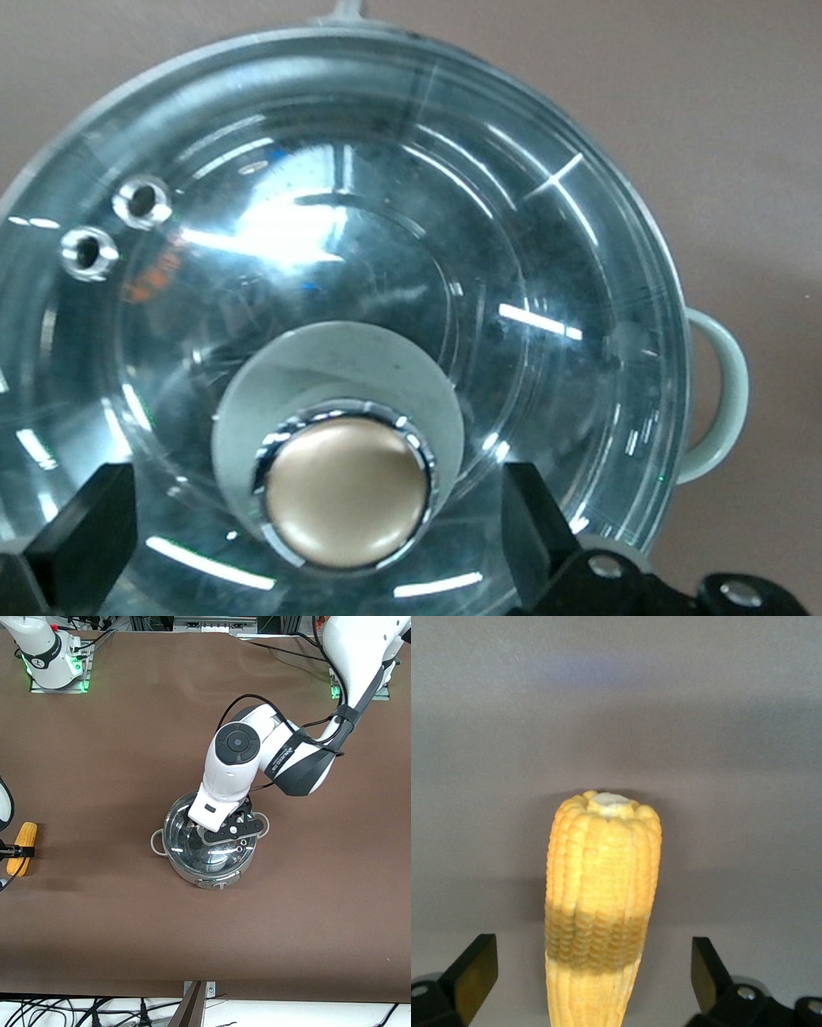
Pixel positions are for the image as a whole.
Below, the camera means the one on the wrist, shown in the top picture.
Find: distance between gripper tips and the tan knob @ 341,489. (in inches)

Close to 0.7 inches.

